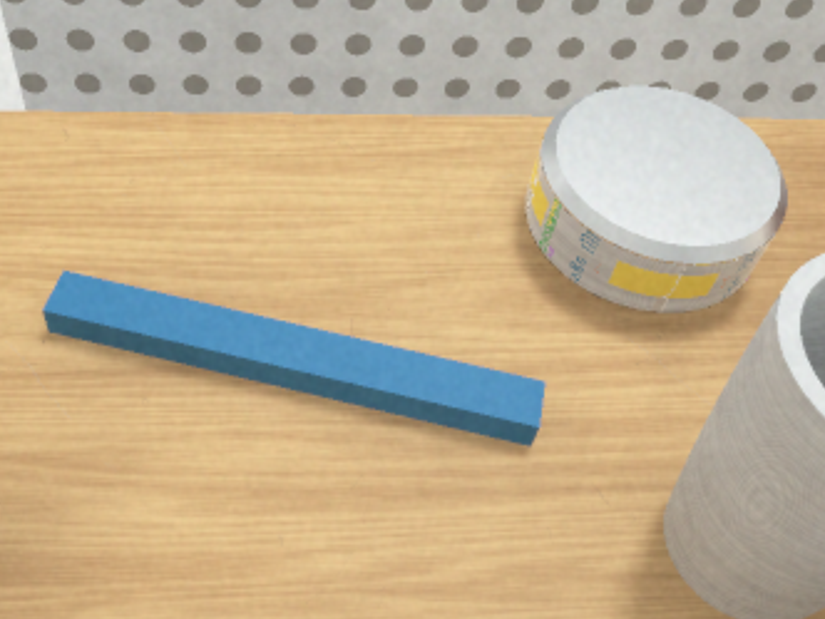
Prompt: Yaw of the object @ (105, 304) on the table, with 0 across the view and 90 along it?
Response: approx. 11 deg

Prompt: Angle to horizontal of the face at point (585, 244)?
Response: approx. 89 deg

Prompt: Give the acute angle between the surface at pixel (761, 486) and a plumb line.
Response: approx. 3 deg

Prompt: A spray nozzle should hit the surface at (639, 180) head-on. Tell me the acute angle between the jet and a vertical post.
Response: approx. 0 deg

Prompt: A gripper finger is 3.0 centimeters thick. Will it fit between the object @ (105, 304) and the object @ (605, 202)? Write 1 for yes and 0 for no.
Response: 1

